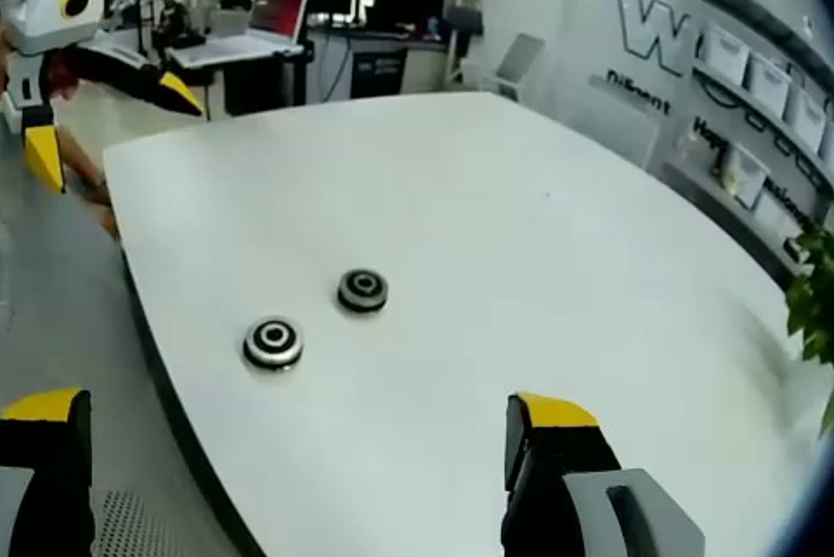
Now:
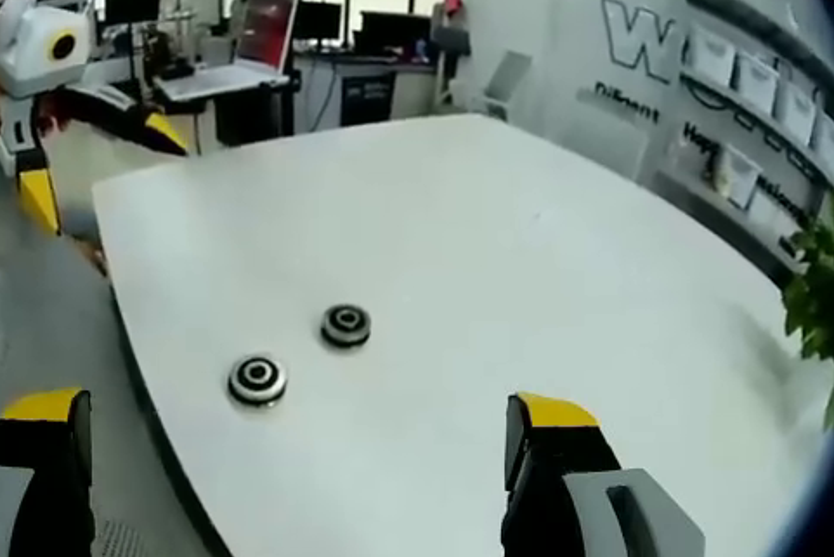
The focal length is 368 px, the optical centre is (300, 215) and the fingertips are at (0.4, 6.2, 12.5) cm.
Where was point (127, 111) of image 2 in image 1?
[141, 70]
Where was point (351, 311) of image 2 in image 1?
[368, 276]
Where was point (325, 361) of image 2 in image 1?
[341, 326]
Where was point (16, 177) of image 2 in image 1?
[22, 134]
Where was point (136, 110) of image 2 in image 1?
[149, 69]
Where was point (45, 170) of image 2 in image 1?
[52, 127]
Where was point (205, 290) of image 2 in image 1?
[219, 253]
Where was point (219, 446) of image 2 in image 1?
[233, 413]
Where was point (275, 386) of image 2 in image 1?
[292, 350]
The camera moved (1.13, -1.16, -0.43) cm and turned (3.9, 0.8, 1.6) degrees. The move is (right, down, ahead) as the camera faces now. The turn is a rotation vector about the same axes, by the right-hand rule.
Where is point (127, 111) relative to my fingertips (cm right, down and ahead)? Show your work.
In image 1: (141, 70)
Lens distortion: too large to triangulate
Depth ~ 26.6 cm
Right of the camera ~ -14.0 cm
Down from the camera ~ -8.4 cm
From the fingertips = (right, down, depth) - fingertips = (-14.0, -8.4, 26.6) - (0.4, 6.2, 12.5) = (-14.4, -14.6, 14.1) cm
Between the fingers? no
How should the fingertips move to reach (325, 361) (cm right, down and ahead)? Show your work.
In image 1: (341, 326)
Lens distortion: small
With the camera's turn undone = (341, 326) rotated by (-3.9, -0.8, -1.6) degrees = (340, 353)
Shift in x = 340 - 325 = 15 px
Pixels from centre = 340 - 300 = 40 px
Depth = (focal length * move right - pixels from centre * move ahead) / shift = (368 * 1.13 - 40 * (-0.43)) / 15 = (415.84 - (-17.2)) / 15 = 433.04 / 15 = 28.9 cm
Right of the camera ~ 2.1 cm
Down from the camera ~ 12.2 cm
From the fingertips = (right, down, depth) - fingertips = (2.1, 12.2, 28.9) - (0.4, 6.2, 12.5) = (1.7, 6.0, 16.4) cm
Between the fingers? no
